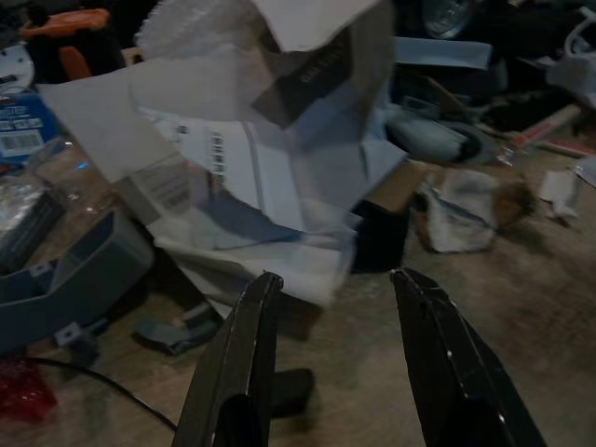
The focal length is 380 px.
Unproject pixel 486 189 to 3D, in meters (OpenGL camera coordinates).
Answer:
(0.125, 0.022, -0.258)

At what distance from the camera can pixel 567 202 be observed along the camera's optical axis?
0.857ft

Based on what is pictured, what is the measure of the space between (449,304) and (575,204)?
237 millimetres

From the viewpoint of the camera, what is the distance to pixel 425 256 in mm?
240

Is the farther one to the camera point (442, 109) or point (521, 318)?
point (442, 109)

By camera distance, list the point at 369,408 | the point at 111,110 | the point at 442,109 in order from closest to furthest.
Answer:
the point at 369,408 → the point at 111,110 → the point at 442,109

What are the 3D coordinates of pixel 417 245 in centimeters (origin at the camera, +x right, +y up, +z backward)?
(7.4, -1.5, -24.7)

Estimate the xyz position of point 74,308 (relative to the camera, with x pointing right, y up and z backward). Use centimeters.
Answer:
(-11.8, -4.4, -19.6)

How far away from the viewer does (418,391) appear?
0.089 metres

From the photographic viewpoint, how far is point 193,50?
306mm

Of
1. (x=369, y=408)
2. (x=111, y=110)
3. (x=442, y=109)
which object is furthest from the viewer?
(x=442, y=109)

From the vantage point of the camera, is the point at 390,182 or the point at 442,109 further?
the point at 442,109

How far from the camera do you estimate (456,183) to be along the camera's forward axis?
0.261m

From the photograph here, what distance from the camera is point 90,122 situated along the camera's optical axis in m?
0.245

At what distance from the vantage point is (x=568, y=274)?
22.3 centimetres

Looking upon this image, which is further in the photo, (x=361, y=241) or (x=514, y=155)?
(x=514, y=155)

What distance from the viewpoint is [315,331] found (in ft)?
0.682

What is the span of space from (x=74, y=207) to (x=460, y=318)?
0.299 meters

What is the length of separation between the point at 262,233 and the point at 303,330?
5.8 centimetres

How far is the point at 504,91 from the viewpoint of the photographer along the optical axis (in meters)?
0.370

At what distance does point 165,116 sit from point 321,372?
0.160m

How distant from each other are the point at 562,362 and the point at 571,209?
0.396 feet

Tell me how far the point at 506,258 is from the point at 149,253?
21.1cm
